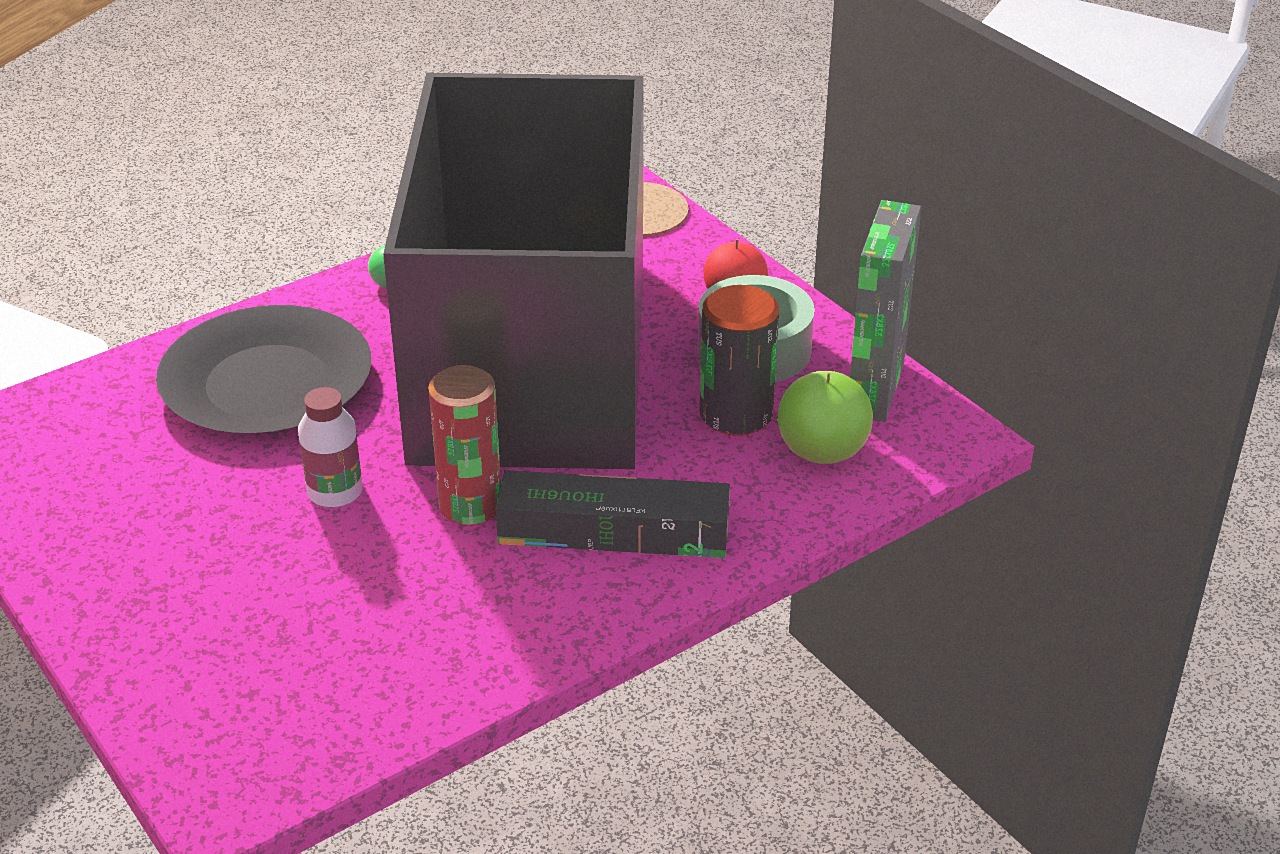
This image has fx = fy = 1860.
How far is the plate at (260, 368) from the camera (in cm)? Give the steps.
Real size ≈ 19.2 cm
Endpoints: (156, 379), (370, 358)
Size in the image = sqrt((370 - 156)^2 + (379 - 358)^2) = 215 px
Depth = focal length * real size / size in the image = 1860 * 19.2 / 215 = 166.1 cm
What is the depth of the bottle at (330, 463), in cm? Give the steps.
Real size ≈ 10.4 cm
Endpoints: (320, 388), (337, 505)
Size in the image = sqrt((337 - 320)^2 + (505 - 388)^2) = 118 px
Depth = focal length * real size / size in the image = 1860 * 10.4 / 118 = 163.9 cm
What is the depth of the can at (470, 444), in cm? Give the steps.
Real size ≈ 5.2 cm
Endpoints: (434, 447), (498, 443)
Size in the image = sqrt((498 - 434)^2 + (447 - 443)^2) = 64 px
Depth = focal length * real size / size in the image = 1860 * 5.2 / 64 = 151.1 cm
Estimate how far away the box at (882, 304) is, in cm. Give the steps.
Real size ≈ 18.1 cm
Endpoints: (871, 406), (894, 202)
Size in the image = sqrt((894 - 871)^2 + (406 - 202)^2) = 205 px
Depth = focal length * real size / size in the image = 1860 * 18.1 / 205 = 164.2 cm
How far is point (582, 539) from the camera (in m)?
1.529
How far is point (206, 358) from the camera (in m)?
1.727
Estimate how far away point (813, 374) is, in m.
1.604
